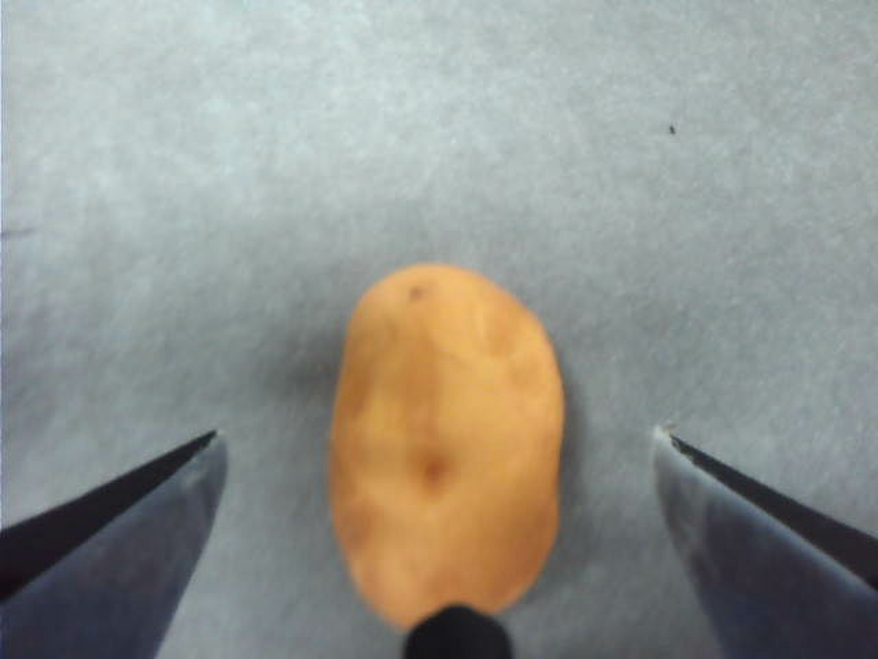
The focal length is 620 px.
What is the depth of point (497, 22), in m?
0.254
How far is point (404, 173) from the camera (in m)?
0.228
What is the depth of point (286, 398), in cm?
19.7
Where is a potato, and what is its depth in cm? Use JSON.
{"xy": [449, 419], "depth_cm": 13.7}
